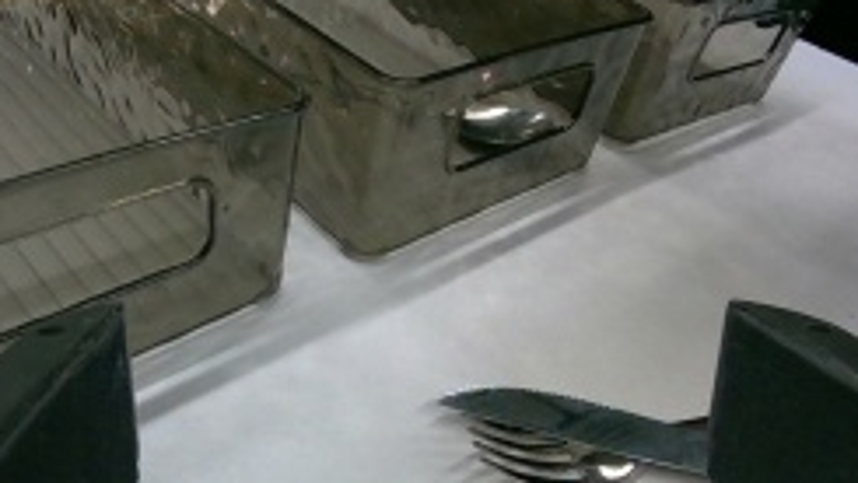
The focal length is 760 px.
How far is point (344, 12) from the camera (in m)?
0.461
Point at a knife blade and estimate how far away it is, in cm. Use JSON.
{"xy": [660, 442], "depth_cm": 23.4}
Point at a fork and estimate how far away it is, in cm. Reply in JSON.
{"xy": [558, 463], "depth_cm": 23.0}
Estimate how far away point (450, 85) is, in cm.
25.2
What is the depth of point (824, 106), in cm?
46.9
